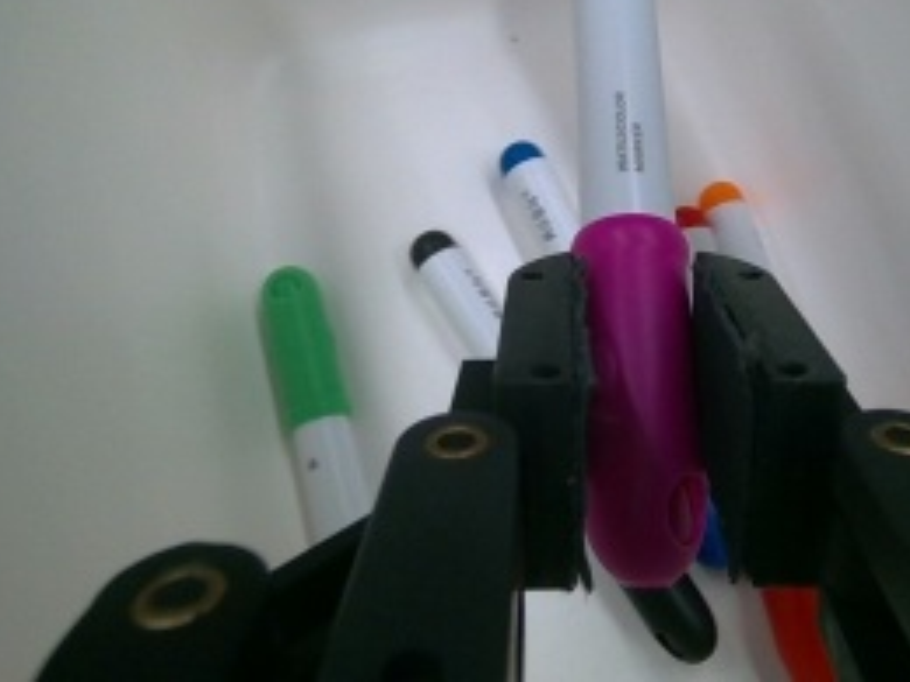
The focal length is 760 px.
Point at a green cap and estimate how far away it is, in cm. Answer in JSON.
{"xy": [299, 334], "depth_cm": 20.5}
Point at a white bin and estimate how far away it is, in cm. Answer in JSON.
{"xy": [201, 54], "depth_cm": 22.3}
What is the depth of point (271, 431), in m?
0.203
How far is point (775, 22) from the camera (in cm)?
22.2
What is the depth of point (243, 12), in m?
0.234
